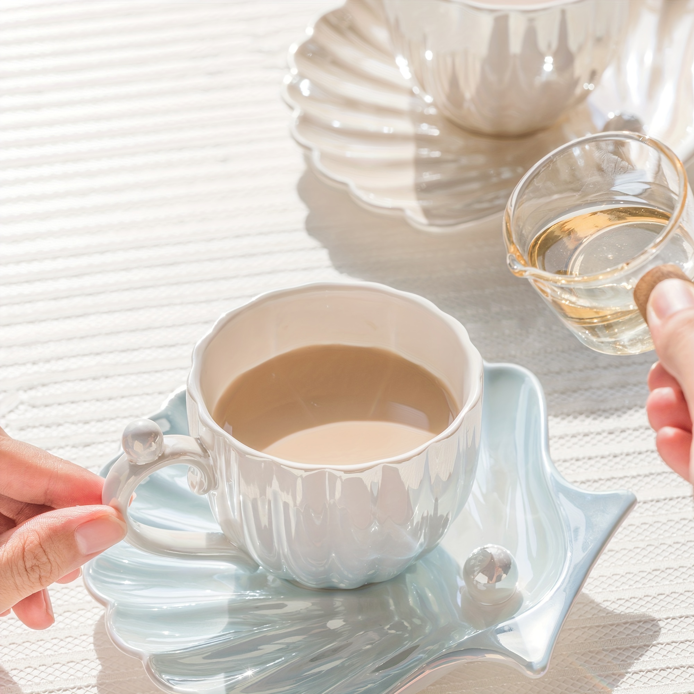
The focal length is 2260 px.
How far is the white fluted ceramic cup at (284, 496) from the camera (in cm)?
70.8
